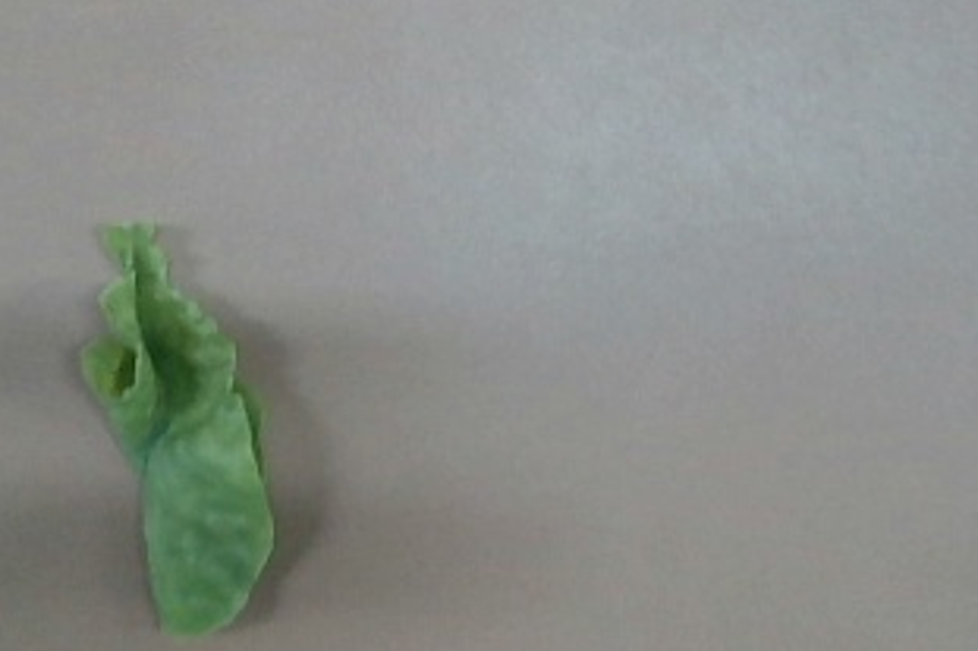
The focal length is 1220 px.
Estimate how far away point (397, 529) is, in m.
0.458
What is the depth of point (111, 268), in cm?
44.8
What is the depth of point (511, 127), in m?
0.447
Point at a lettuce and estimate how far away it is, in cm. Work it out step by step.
Pixel: (183, 416)
Edge pixels: (120, 226), (240, 610)
Apparent span = √((240 - 120)² + (610 - 226)²) = 402 px
Real span ≈ 14.7 cm
Distance = focal length · real span / apparent span = 1220 · 14.7 / 402 = 44.6 cm
